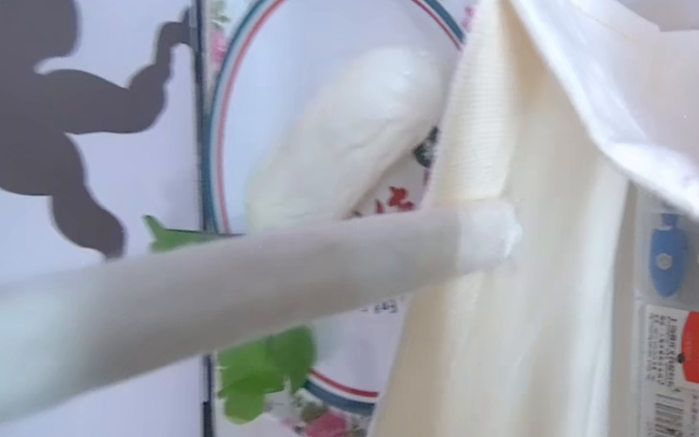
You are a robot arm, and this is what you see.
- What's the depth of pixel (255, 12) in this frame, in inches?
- Approximately 12.0 in
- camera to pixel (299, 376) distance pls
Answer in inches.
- Approximately 12.3 in
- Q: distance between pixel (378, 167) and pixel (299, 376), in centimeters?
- Approximately 12.0 cm
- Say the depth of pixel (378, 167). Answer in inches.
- Approximately 9.9 in
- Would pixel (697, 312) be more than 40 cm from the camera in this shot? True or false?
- False
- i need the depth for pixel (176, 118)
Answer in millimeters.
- Approximately 431 mm
